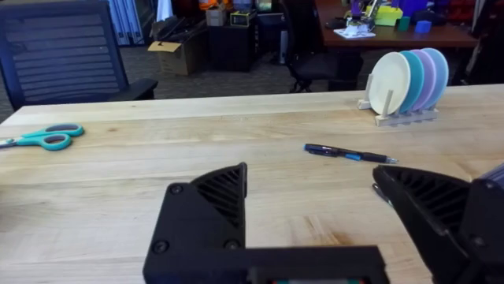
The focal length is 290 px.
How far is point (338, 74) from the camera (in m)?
1.52
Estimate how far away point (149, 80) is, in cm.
106.5
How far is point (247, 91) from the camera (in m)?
2.44
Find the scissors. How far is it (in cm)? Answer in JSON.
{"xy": [51, 138], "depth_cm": 48.6}
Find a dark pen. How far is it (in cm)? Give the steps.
Location: (316, 149)
Opposite edges: (304, 147), (397, 161)
Apparent span = √((397 − 304)² + (161 − 147)²) = 94 px
Physical span ≈ 13.8 cm
Depth = focal length × physical span / apparent span = 290 × 13.8 / 94 = 42.6 cm
